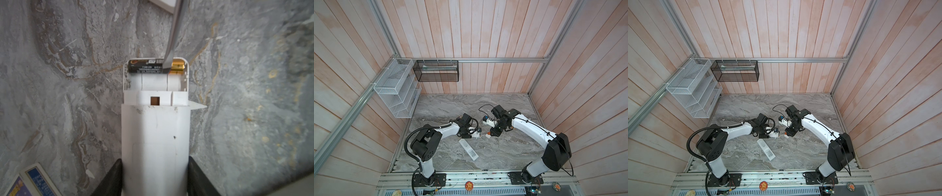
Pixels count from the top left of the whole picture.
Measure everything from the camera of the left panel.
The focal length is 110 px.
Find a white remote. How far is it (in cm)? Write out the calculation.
Position in the image: (154, 135)
Endpoints: (121, 126), (189, 126)
Size in pixels = 189 − 121 = 68 px
Physical size ≈ 5.5 cm
Distance = focal length × physical size ÷ size in pixels = 110 × 5.5 ÷ 68 = 8.9 cm
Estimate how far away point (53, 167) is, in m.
0.137
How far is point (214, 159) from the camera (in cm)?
9.2
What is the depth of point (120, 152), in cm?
11.3
